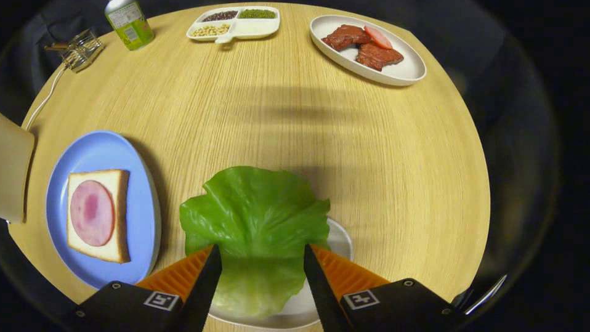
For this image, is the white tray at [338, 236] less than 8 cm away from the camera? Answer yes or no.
no
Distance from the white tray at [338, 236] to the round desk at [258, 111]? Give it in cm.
16.5 cm
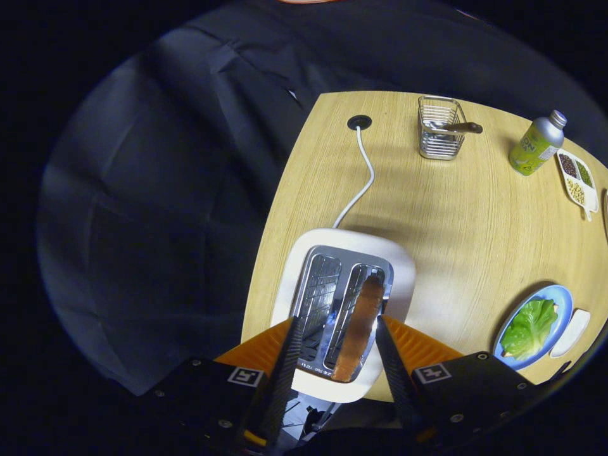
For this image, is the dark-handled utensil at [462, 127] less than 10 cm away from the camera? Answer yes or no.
no
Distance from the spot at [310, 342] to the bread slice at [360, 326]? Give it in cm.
9.6 cm
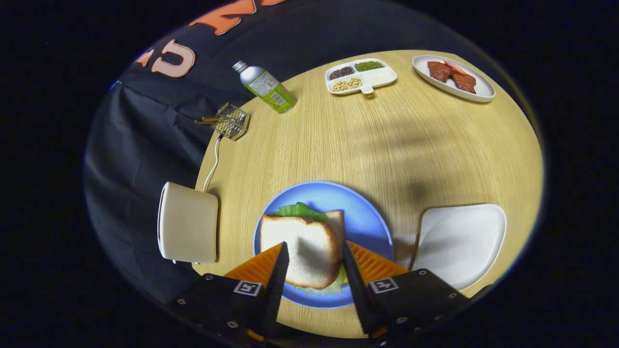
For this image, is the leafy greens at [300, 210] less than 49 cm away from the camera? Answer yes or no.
yes
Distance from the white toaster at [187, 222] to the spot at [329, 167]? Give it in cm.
34.2 cm
